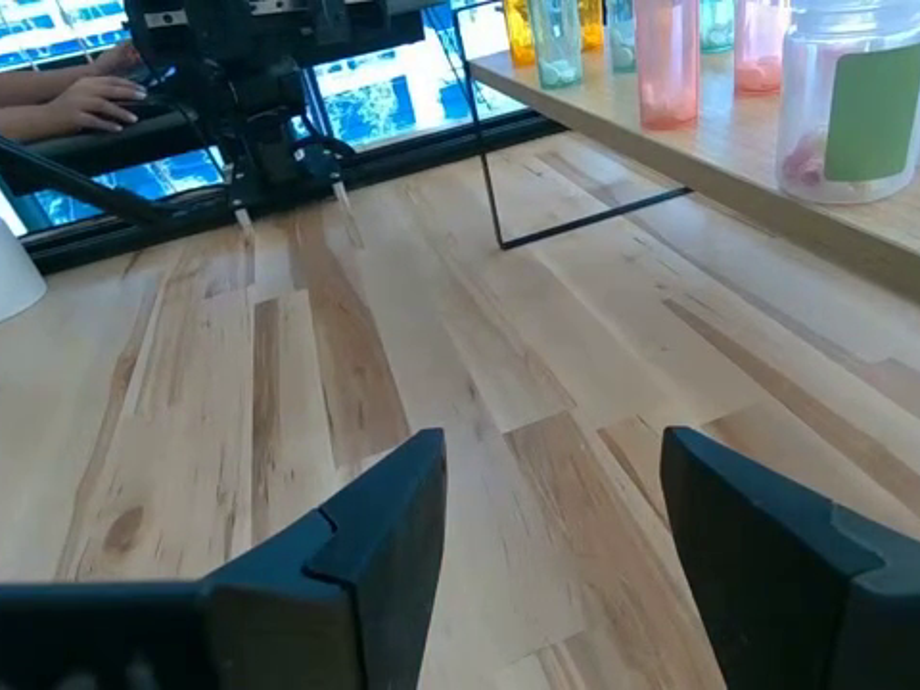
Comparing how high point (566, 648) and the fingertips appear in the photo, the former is lower.
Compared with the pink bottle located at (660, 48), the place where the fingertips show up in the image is lower.
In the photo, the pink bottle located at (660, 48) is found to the right of the gripper.
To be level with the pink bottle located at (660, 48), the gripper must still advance 15 centimetres.
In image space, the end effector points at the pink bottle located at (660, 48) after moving up.
